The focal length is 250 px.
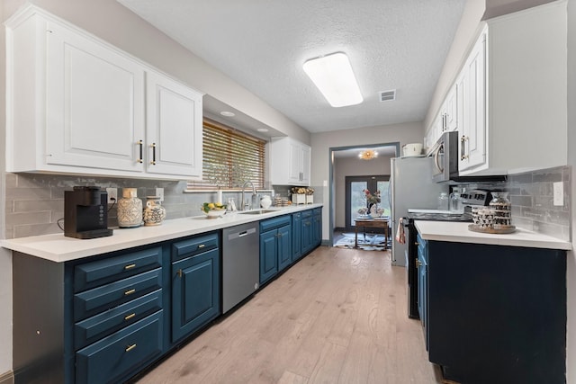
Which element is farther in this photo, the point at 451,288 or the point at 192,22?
the point at 192,22

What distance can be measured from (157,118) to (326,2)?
4.92ft

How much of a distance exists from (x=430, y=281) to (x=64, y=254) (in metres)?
1.93

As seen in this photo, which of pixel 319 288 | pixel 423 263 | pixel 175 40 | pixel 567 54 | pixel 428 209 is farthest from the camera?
pixel 428 209

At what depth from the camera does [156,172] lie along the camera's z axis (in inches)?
76.7

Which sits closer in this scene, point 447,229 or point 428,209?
point 447,229

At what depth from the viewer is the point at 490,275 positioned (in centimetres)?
140

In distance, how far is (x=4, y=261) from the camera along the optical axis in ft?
4.62

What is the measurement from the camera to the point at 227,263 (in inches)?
87.4

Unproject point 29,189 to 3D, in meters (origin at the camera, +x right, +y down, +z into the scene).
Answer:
(-1.53, -0.02, 1.48)

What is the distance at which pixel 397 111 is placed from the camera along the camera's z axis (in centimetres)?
399

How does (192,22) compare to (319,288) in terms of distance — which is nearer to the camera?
(192,22)

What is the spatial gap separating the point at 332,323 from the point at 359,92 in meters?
2.63

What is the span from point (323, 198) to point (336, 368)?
384 centimetres

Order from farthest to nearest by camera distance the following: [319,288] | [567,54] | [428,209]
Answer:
[428,209], [319,288], [567,54]

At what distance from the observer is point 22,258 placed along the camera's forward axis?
54.3 inches

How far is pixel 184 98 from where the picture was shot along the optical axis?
7.23ft

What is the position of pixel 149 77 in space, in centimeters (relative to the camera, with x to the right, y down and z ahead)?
(-104, -86, 189)

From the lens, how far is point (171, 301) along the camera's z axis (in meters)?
1.68

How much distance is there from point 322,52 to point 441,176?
160cm

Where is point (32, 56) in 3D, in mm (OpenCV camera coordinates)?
(-1369, -729, 1345)

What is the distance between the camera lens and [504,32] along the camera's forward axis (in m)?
1.39

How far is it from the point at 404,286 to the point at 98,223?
308 cm
